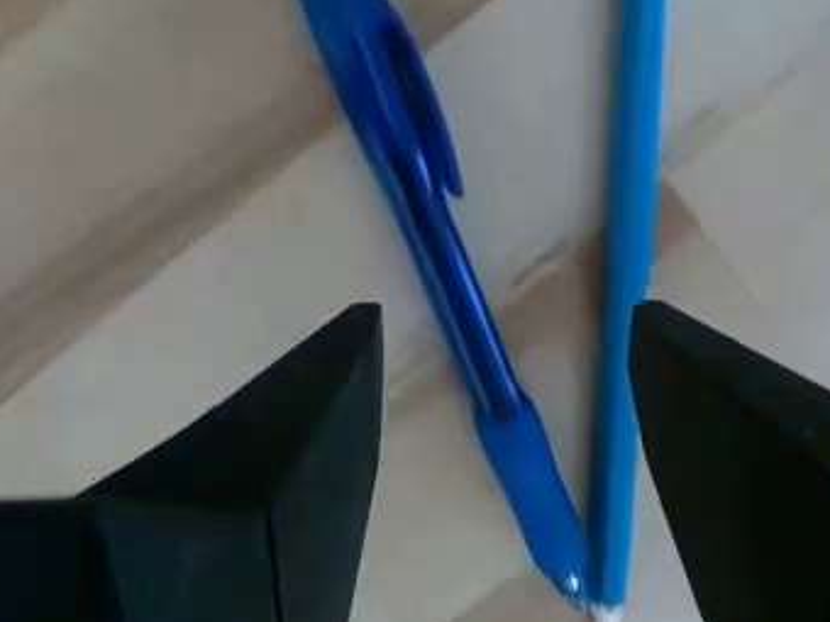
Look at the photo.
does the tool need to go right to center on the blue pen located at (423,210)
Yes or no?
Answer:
no
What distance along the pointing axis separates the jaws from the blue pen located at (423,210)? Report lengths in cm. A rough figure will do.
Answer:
3 centimeters
